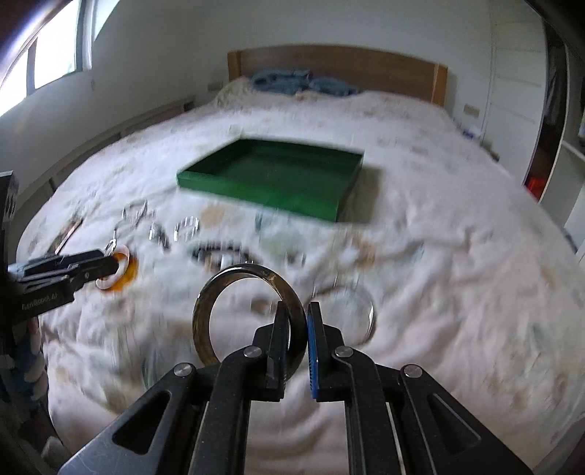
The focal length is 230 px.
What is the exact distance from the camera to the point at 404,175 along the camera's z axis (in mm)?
407

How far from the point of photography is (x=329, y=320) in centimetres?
19.9

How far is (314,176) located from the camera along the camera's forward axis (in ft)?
1.30

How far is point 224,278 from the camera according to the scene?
0.13 meters

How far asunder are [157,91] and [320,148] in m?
1.84

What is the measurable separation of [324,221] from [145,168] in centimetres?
51.8

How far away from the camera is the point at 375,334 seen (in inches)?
7.38

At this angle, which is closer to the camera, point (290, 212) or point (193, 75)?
point (290, 212)

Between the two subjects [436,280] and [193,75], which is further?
[193,75]

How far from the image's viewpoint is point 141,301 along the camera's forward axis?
20.2 centimetres

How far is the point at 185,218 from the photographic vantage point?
0.31m

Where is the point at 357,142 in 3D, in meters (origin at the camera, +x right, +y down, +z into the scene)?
(0.163, -0.292, 0.556)

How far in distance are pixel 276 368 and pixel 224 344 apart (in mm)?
131

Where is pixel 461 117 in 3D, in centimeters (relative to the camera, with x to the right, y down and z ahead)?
(146.0, -117.1, 135.0)

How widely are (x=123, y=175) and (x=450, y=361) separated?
0.77 meters

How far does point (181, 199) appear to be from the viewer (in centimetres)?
35.0

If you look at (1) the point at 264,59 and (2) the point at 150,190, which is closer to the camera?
(2) the point at 150,190
